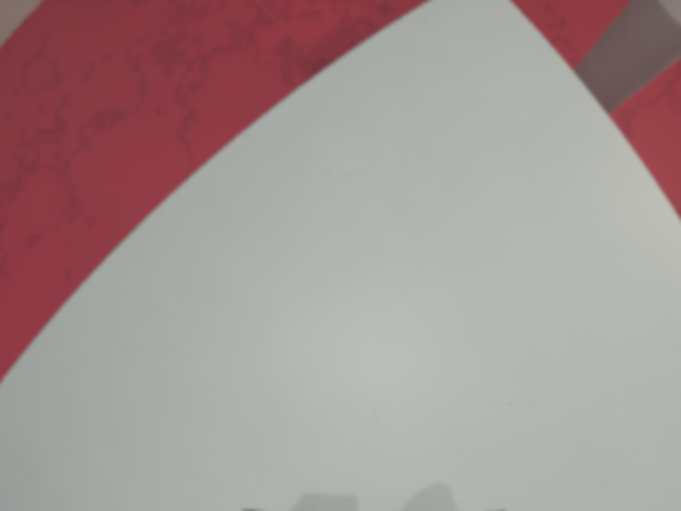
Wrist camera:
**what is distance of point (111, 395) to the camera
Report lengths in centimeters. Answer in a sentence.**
Point (111, 395) has a depth from the camera of 31.1 centimeters.

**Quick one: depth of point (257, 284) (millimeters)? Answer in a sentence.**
Measured from the camera, point (257, 284) is 299 millimeters away.

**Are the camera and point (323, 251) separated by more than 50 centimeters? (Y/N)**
N

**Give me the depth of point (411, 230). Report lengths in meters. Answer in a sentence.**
Seen from the camera, point (411, 230) lies at a depth of 0.288 meters.

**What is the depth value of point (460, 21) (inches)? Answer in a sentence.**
The range from the camera to point (460, 21) is 11.4 inches.

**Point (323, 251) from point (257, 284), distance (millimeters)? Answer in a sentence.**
The vector from point (323, 251) to point (257, 284) has a length of 45 millimeters.

